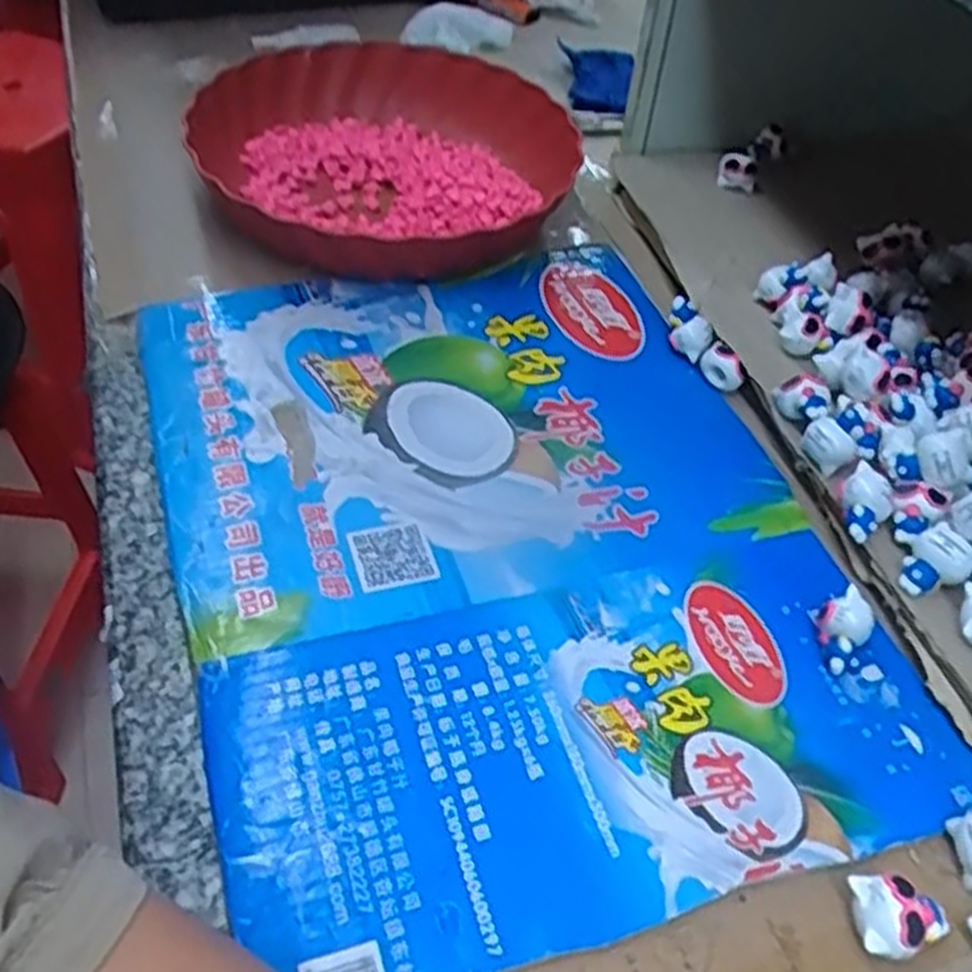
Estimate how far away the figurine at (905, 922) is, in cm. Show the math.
Opposite edges: (854, 923), (949, 924)
True span ≈ 3.3 cm
Apparent span = √((949 − 854)² + (924 − 923)²) = 95 px
Focal length ≈ 960 px
Distance = focal length × true span / apparent span = 960 × 3.3 / 95 = 33.3 cm
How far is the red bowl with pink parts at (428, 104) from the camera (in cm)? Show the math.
Opposite edges: (189, 155), (583, 155)
True span ≈ 25.9 cm
Apparent span = 583 − 189 = 394 px
Distance = focal length × true span / apparent span = 960 × 25.9 / 394 = 63.1 cm
